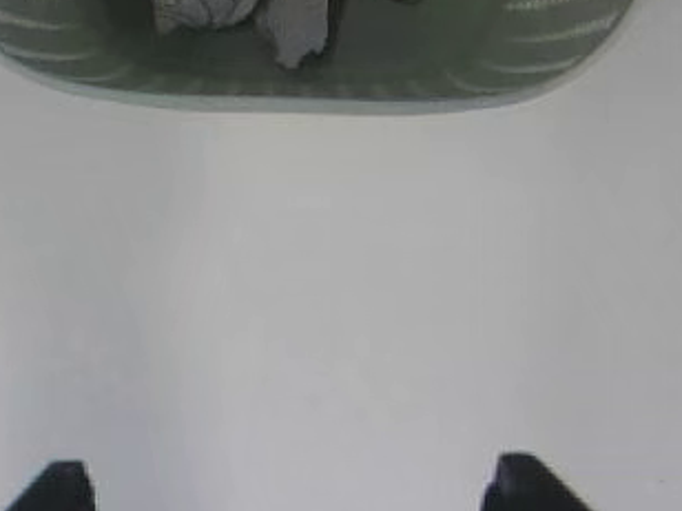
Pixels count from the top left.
Operator: Estimate how far from the lens pixel <204, 38> is. (Unit: cm) Digits only.
Robot: 30.6
Operator: Estimate how far from the lens pixel <131, 423> is. (Unit: cm) Digits only.
Robot: 31.1
Operator: Estimate how far from the lens pixel <317, 162> is. (Unit: cm) Digits only.
Robot: 31.1
Operator: Estimate how far from the lens pixel <169, 162> is. (Unit: cm) Digits only.
Robot: 30.9
Operator: Estimate how far from the lens pixel <76, 226> is. (Unit: cm) Digits only.
Robot: 30.8
Operator: Estimate how far from the lens pixel <100, 155> is. (Unit: cm) Digits only.
Robot: 30.8
Operator: Could you estimate how far pixel <262, 153> is from the camera in cm? Digits only.
Robot: 31.0
